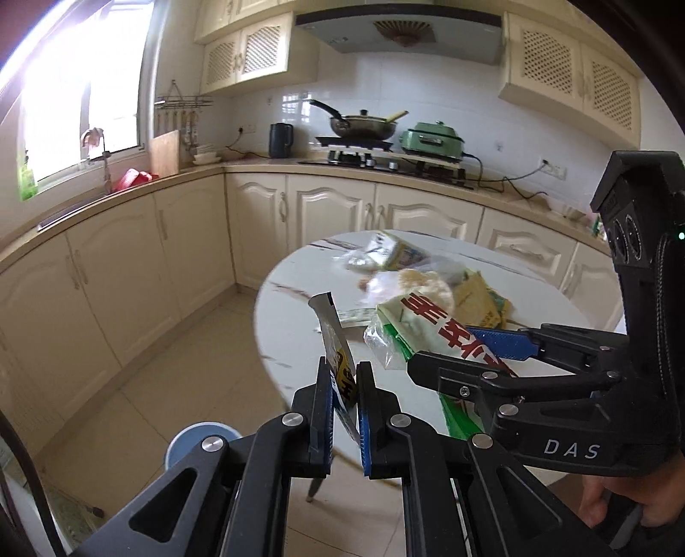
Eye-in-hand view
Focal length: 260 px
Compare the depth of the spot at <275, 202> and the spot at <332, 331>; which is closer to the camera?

It looks like the spot at <332, 331> is nearer.

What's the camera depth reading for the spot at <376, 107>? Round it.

The depth is 120 cm.

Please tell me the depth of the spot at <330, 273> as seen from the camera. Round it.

Around 42 cm.

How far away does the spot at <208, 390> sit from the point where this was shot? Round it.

Roughly 99 cm from the viewpoint.

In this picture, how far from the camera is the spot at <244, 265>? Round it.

It's roughly 138 cm from the lens.

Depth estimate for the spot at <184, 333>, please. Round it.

The spot at <184, 333> sits about 123 cm away.

